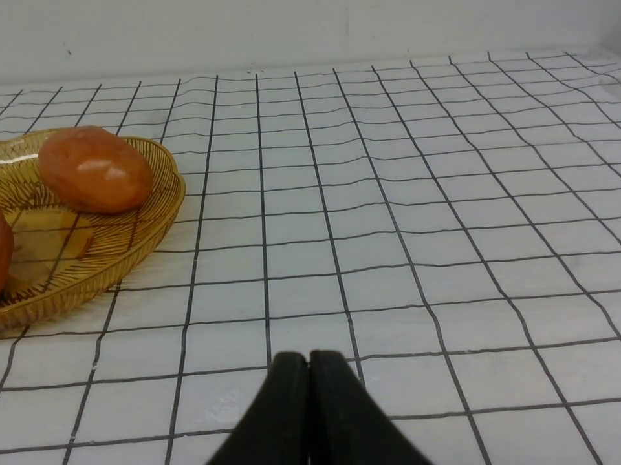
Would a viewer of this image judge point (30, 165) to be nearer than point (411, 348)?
No

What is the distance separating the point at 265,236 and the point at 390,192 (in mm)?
113

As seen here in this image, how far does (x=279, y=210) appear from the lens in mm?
454

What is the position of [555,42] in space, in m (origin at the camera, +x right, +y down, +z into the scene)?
(0.305, -0.237, 0.753)

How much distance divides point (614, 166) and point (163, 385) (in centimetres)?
40.1

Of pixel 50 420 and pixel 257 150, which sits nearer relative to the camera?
pixel 50 420

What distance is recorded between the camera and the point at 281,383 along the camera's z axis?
0.325 feet

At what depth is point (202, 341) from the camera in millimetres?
333

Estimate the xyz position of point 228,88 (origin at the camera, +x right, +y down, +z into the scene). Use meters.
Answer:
(-0.097, -0.170, 0.692)

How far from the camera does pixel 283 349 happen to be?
0.326m

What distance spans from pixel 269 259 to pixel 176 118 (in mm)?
283

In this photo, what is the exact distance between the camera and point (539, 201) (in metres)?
0.452

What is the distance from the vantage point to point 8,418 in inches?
11.48

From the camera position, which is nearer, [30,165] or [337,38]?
[30,165]

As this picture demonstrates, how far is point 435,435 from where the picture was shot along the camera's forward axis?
10.89 inches

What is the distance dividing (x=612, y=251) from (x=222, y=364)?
26.5 centimetres

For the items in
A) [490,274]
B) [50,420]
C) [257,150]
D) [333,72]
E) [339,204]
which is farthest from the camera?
[333,72]

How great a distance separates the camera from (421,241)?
1.353ft

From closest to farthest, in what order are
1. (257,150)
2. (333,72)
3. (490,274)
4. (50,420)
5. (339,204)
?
(50,420) < (490,274) < (339,204) < (257,150) < (333,72)

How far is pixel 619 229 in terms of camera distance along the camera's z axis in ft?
1.364

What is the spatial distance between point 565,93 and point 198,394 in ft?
1.696

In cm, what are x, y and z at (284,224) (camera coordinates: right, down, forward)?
(-2.0, -0.6, 43.7)

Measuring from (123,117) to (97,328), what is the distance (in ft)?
1.120
